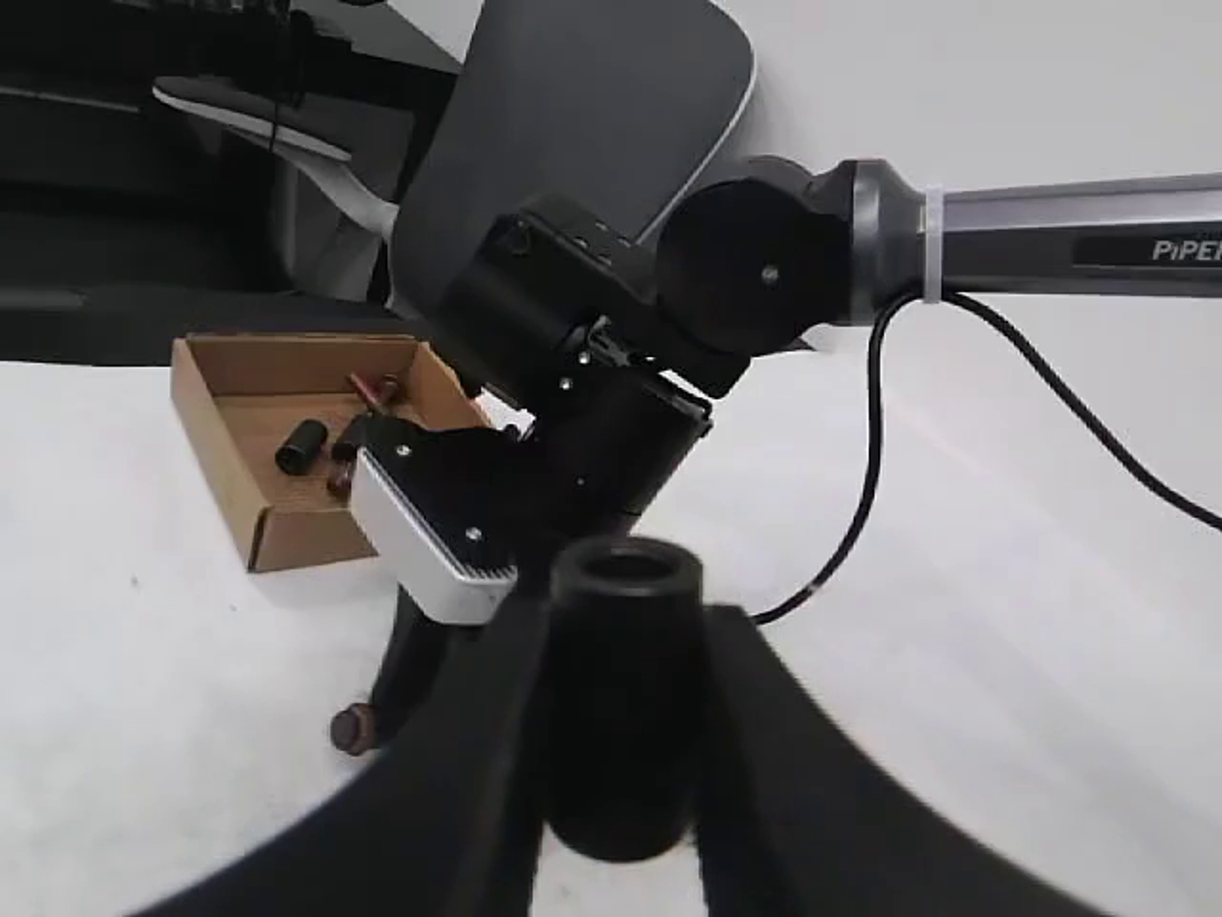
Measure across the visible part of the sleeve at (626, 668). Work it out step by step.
Actual size ~ 3.6 cm
Edge pixels: (626, 537), (626, 862)
Size in pixels = 862 - 537 = 325 px
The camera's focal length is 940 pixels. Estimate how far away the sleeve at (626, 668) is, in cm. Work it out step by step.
Distance from the camera = focal length * actual size / size in pixels = 940 * 3.6 / 325 = 10.4 cm
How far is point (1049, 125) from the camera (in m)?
0.800
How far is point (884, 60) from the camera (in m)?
0.918
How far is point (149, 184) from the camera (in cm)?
227.0
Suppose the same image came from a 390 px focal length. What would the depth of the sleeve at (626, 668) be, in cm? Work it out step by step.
Distance from the camera = focal length * actual size / size in pixels = 390 * 3.6 / 325 = 4.3 cm
